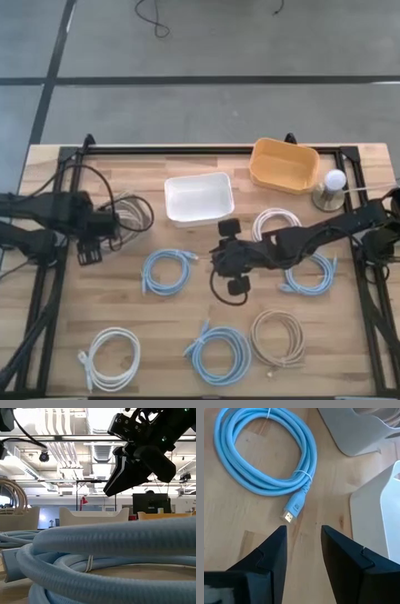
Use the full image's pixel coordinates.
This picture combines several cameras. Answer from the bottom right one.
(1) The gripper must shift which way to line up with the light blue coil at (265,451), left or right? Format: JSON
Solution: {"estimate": "left"}
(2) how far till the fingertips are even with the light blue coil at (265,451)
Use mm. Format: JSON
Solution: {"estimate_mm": 147}
